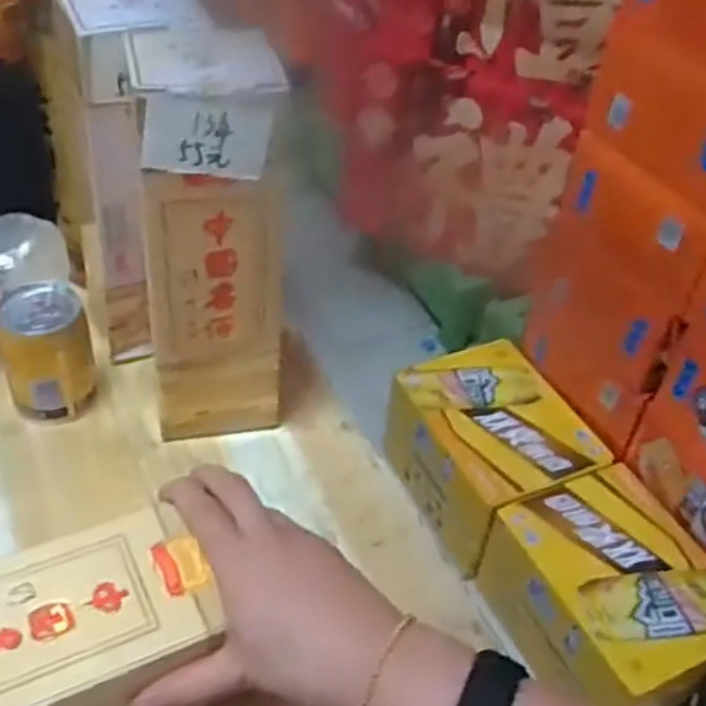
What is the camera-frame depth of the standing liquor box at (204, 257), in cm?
59.2
